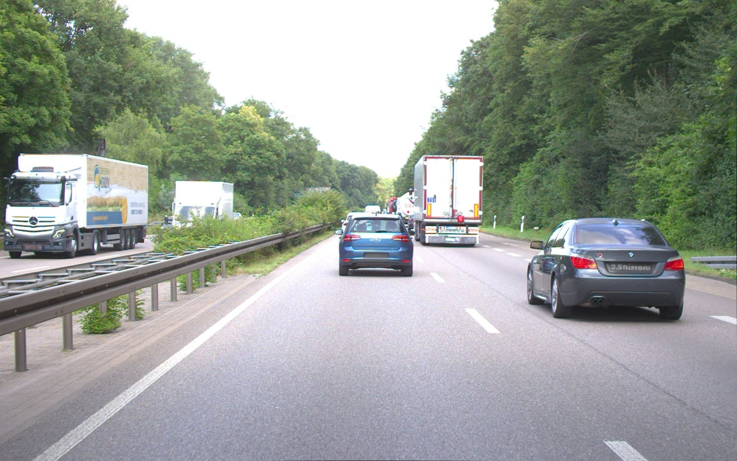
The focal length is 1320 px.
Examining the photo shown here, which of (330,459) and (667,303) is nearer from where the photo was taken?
(330,459)

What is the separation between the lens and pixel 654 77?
5989cm

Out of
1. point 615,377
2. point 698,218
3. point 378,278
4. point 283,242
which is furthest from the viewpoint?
point 698,218

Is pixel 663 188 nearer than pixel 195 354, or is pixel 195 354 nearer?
pixel 195 354

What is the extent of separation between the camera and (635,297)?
1713 cm

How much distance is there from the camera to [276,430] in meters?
9.18

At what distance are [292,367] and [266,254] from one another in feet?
75.0

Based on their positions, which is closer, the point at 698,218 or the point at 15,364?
the point at 15,364

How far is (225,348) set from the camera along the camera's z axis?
14.4 meters

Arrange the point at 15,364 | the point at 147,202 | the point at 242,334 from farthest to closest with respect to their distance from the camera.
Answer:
the point at 147,202
the point at 242,334
the point at 15,364

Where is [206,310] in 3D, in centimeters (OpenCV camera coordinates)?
(-238, 126, 1967)

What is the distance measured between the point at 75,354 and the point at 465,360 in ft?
14.0

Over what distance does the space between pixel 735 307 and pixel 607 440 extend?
1329cm

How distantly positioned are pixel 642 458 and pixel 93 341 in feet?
30.0

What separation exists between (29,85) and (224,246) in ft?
134

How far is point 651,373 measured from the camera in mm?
12627

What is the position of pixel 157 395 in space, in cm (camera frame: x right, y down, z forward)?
(-170, 137, 1073)

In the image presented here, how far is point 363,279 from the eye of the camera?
2841 cm

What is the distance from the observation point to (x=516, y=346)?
591 inches

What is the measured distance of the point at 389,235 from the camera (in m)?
29.3

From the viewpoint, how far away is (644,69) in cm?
6087

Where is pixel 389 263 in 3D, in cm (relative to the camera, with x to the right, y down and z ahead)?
(52, 83, 2932)

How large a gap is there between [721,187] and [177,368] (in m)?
32.9
